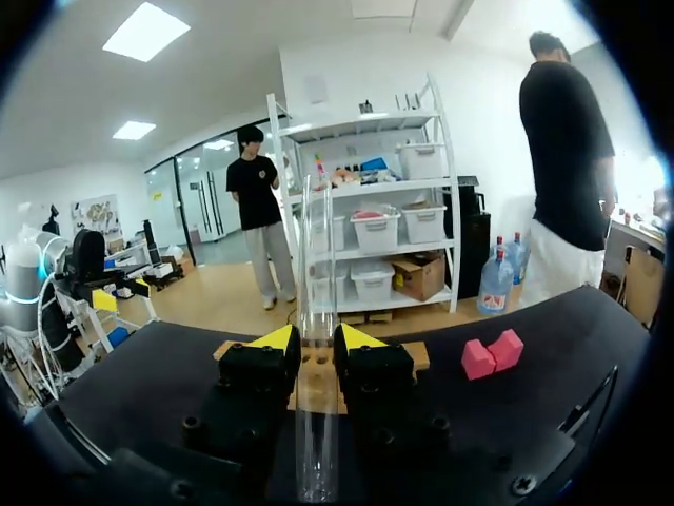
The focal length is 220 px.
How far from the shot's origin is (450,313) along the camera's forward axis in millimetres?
1444

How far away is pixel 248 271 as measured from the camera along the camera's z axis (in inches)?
129.22

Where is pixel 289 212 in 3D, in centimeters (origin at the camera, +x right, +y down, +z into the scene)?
(-22.8, -22.1, 147.7)

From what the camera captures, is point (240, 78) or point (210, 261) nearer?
point (240, 78)

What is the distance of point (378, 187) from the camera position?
134.2cm

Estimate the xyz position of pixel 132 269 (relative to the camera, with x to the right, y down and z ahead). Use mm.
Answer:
(-1370, 172, 1154)

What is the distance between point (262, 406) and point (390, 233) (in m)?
1.321

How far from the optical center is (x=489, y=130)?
143.2 cm

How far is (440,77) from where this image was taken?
1.395 meters

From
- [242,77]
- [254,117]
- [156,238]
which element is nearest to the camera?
[242,77]

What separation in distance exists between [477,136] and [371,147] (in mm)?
1043

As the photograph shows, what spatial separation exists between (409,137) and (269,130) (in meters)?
2.326

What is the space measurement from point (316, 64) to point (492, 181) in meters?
1.966

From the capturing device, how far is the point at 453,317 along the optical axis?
1.382 meters

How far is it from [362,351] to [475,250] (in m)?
1.799

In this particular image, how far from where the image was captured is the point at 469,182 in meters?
1.512

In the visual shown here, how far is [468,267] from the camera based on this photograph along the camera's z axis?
149.3 centimetres

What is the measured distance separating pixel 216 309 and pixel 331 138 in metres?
2.084

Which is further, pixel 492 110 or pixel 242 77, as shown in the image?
pixel 242 77

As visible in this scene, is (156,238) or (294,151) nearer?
(294,151)

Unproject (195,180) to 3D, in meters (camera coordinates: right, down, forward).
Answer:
(-2.465, -1.247, 3.670)

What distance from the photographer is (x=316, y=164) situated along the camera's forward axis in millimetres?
1810

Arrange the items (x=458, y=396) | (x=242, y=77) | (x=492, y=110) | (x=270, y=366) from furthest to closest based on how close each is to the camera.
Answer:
(x=242, y=77) → (x=492, y=110) → (x=458, y=396) → (x=270, y=366)
